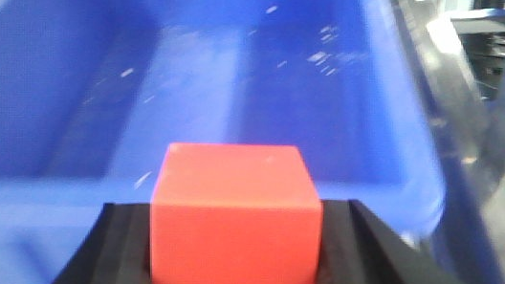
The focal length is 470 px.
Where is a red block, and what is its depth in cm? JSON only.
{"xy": [234, 254], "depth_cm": 9.3}
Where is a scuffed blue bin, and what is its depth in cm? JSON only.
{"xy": [211, 75], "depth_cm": 61.2}
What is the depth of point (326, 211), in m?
0.11
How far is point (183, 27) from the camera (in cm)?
70.6
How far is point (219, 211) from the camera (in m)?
0.09
